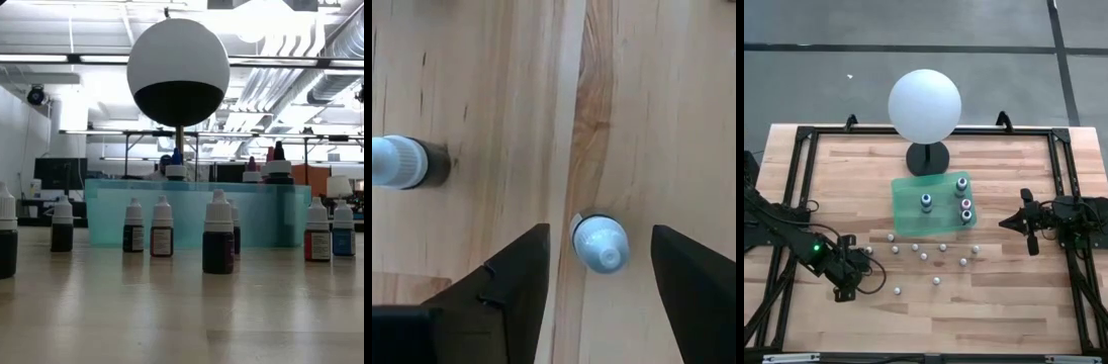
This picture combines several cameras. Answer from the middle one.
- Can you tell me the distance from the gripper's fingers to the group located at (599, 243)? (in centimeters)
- Distance is 1.2 cm.
